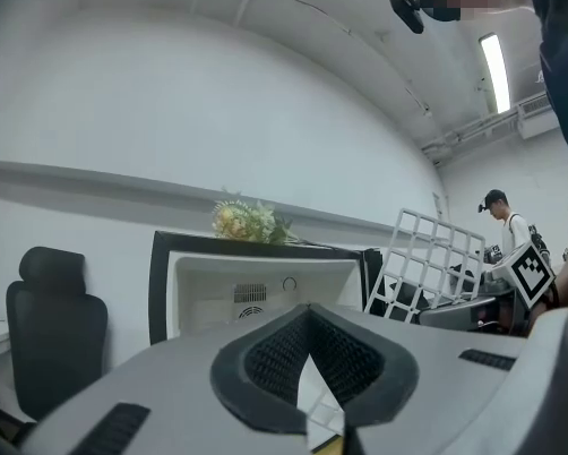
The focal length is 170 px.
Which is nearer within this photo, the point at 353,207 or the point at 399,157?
the point at 353,207

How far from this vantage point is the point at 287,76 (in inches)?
40.95

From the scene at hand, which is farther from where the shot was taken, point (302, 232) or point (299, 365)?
point (302, 232)

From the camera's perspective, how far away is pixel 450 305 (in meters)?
0.147

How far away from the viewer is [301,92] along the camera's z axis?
1068 mm

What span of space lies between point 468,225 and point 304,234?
9.989ft

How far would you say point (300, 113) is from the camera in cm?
101.7

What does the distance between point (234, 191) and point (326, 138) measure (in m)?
0.763

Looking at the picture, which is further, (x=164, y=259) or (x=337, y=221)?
(x=337, y=221)

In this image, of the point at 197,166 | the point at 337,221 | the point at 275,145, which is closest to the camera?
the point at 197,166

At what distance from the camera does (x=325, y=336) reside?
85mm

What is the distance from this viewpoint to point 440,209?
200.7 cm

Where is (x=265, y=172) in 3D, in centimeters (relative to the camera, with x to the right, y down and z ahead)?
(-9.6, -27.1, 82.7)

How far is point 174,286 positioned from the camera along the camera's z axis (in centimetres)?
19.1

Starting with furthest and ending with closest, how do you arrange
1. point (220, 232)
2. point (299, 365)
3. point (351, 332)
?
point (220, 232) > point (299, 365) > point (351, 332)

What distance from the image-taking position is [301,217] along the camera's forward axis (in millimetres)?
954

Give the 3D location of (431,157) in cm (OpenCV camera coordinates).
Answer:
(258.2, -124.4, 222.1)

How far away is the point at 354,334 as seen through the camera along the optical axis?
6.7 centimetres

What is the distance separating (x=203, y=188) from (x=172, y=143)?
0.834 ft

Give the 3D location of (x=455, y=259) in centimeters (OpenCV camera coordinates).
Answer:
(292.0, 60.3, 206.9)

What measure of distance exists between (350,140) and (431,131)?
1843 millimetres

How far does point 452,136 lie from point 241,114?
288.6 cm

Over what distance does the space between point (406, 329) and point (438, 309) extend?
175 millimetres
